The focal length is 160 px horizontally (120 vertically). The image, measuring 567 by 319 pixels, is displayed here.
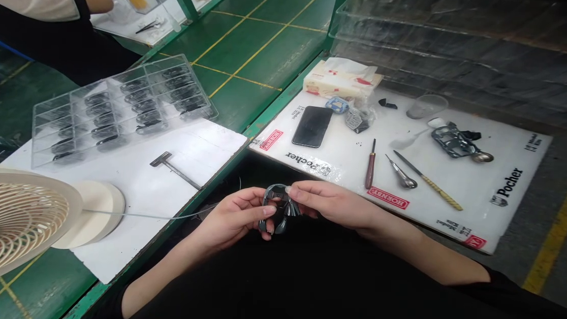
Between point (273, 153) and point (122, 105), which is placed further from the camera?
point (122, 105)

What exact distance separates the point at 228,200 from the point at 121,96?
647 mm

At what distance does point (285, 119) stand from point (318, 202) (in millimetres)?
345

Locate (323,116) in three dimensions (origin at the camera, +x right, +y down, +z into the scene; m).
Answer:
(0.105, -0.153, 0.468)

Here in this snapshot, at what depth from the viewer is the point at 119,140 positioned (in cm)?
43.9

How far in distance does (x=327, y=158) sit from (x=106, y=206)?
0.585 m

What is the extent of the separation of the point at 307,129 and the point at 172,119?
0.409 metres

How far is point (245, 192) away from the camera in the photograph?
26.1cm

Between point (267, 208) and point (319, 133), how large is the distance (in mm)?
309

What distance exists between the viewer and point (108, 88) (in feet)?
1.562

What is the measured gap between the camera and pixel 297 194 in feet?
0.781

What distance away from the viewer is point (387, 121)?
0.474 metres

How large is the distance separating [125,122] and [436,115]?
0.902m

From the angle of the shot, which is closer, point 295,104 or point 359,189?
point 359,189

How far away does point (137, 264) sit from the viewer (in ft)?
1.151

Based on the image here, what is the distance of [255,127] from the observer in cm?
48.1

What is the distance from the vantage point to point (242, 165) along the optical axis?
84.1cm

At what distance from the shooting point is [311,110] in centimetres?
48.0

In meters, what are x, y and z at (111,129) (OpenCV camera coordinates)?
(-0.553, -0.127, 0.455)

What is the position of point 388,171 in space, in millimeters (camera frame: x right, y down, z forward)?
(248, 41, 423)

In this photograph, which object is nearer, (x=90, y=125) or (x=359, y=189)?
(x=359, y=189)
